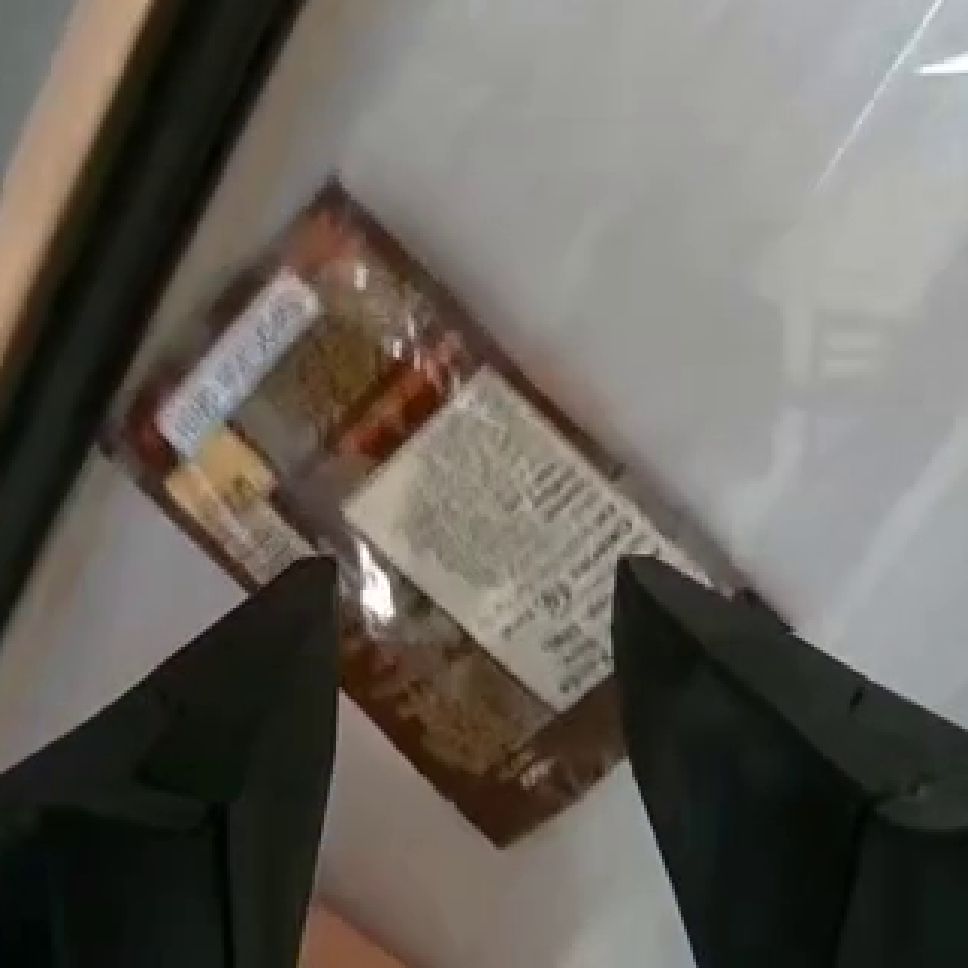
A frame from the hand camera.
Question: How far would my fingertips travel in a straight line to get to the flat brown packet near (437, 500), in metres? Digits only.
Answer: 0.080

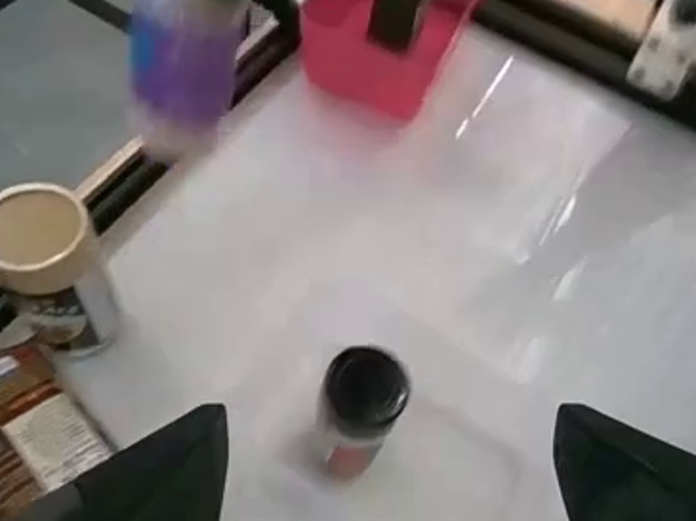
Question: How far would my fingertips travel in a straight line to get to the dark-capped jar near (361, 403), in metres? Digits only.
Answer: 0.199

